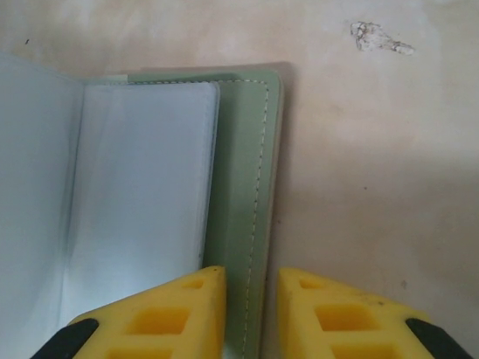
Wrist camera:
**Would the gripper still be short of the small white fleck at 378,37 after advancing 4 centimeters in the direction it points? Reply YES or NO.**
NO.

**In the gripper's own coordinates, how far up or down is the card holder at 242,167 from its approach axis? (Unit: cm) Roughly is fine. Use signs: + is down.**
-3

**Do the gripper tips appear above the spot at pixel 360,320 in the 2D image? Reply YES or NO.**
YES.

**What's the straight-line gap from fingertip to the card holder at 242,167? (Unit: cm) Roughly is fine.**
3

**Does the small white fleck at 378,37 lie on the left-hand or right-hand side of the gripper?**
right

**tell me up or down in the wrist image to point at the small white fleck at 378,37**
up

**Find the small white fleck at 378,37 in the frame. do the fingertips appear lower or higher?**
Lower.

